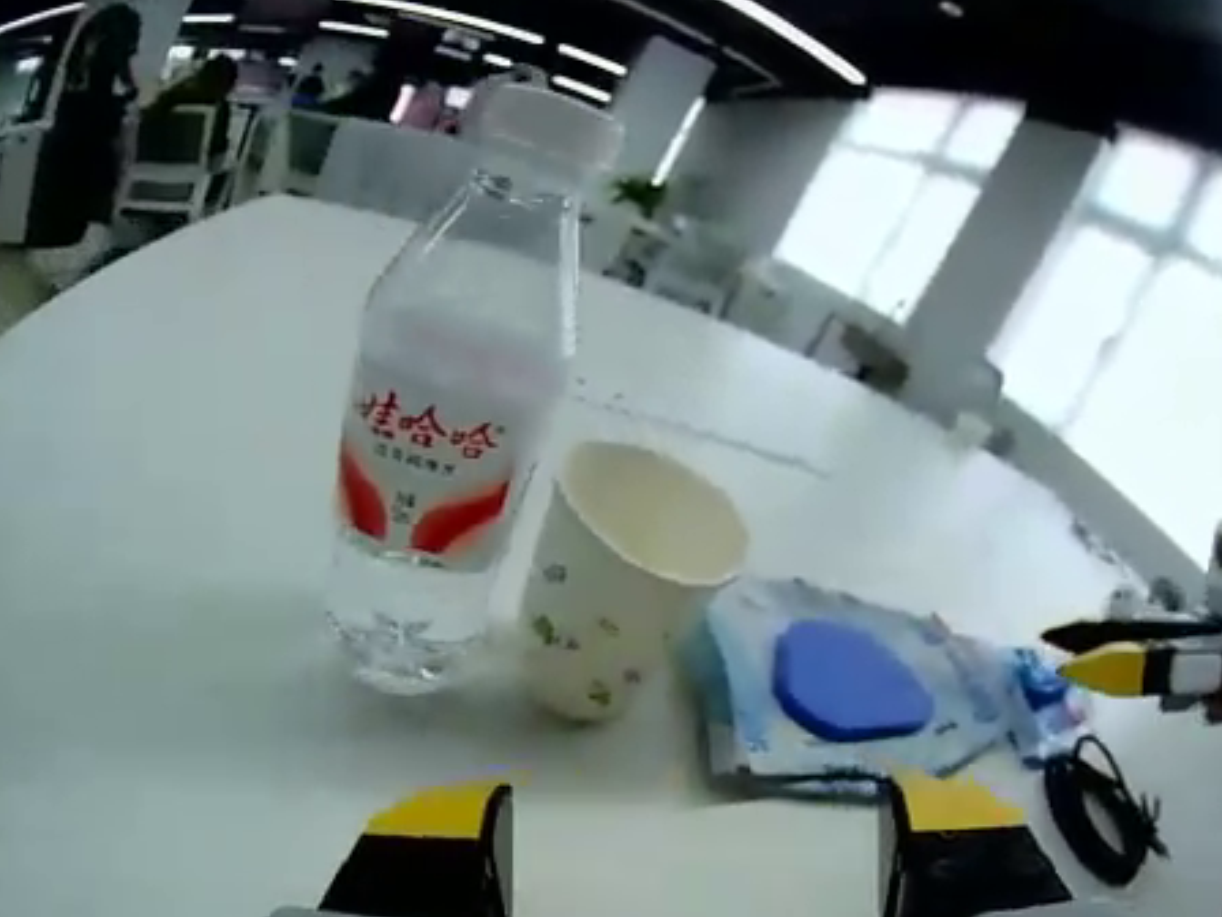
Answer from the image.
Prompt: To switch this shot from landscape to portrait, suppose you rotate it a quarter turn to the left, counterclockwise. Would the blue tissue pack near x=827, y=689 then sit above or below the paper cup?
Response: above

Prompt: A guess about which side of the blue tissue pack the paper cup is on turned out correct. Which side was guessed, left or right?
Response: left

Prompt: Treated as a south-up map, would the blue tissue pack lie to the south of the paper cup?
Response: no

